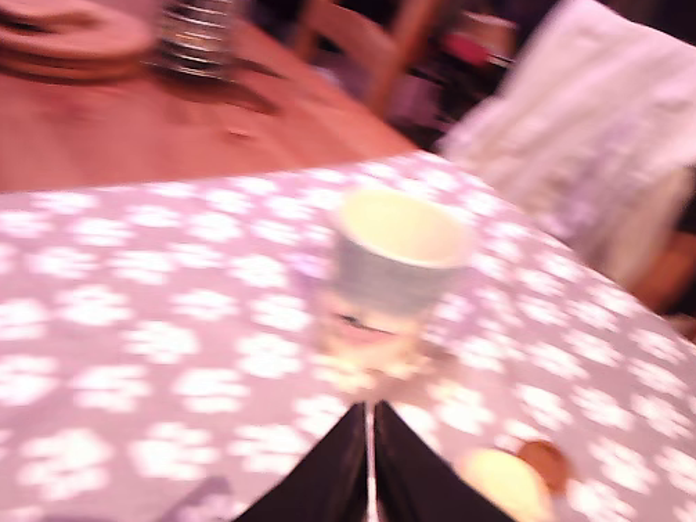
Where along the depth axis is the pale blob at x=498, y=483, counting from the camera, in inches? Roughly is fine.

10 in

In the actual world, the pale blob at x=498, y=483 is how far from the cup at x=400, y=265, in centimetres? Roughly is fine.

11 cm

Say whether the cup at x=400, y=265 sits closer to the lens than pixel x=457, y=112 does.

yes

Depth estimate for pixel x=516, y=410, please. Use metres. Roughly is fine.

0.35 m

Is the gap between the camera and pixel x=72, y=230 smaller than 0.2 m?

no

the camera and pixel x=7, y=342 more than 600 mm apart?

no

